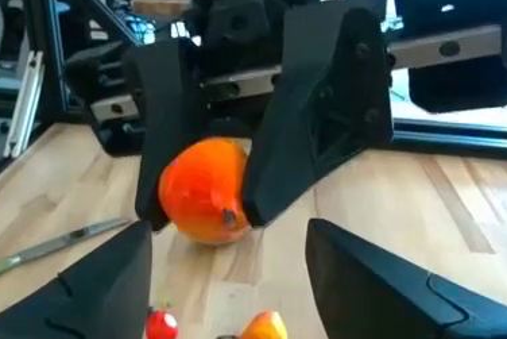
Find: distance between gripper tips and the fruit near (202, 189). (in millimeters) approximately 16 mm
